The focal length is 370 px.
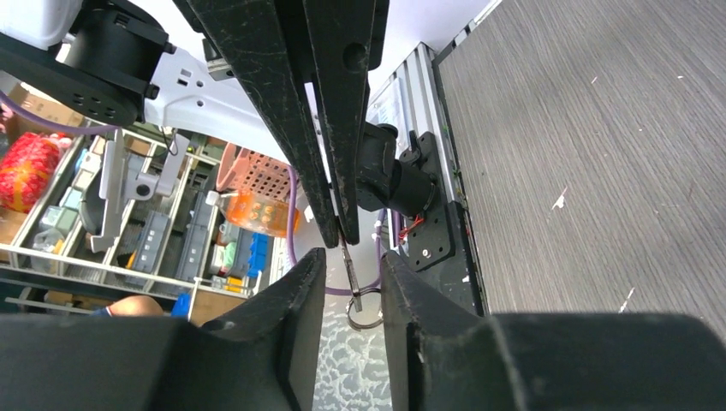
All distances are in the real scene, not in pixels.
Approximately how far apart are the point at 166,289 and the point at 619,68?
3.803 metres

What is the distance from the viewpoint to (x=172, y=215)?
3.689 m

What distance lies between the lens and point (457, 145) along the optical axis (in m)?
0.486

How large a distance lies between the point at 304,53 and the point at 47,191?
4038mm

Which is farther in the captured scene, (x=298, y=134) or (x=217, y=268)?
(x=217, y=268)

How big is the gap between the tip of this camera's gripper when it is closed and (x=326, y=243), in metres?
0.013

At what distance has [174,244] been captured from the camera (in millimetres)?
3679

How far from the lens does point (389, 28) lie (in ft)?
2.088

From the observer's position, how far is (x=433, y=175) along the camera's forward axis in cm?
48.9

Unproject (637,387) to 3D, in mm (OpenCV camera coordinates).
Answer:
(23, 15, 30)

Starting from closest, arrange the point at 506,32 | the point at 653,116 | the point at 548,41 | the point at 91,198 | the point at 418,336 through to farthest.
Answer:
the point at 418,336 → the point at 653,116 → the point at 548,41 → the point at 506,32 → the point at 91,198

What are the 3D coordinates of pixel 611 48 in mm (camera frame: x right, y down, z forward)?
(236, -151, 341)

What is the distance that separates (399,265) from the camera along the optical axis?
0.118 meters

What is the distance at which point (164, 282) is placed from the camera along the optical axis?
3377 mm

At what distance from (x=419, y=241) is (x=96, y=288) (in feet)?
12.407

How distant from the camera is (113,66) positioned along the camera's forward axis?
1.000 feet

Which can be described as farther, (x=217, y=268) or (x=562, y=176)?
(x=217, y=268)

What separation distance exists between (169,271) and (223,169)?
2.969 meters

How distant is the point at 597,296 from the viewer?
286mm

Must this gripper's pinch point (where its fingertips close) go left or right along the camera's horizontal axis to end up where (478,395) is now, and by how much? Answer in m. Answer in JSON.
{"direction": "right", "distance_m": 0.016}

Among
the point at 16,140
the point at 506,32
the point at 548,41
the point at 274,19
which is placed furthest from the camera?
the point at 16,140

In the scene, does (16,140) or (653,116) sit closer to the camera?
(653,116)

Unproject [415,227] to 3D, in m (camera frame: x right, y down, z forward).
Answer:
(0.075, 0.023, 0.487)

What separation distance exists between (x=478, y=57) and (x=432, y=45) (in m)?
0.172

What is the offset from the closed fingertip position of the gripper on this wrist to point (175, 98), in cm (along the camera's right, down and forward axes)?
(-16.0, -11.7, 17.7)

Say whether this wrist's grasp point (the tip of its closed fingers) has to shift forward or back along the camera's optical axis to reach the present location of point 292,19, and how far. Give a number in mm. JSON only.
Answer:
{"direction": "back", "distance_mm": 41}
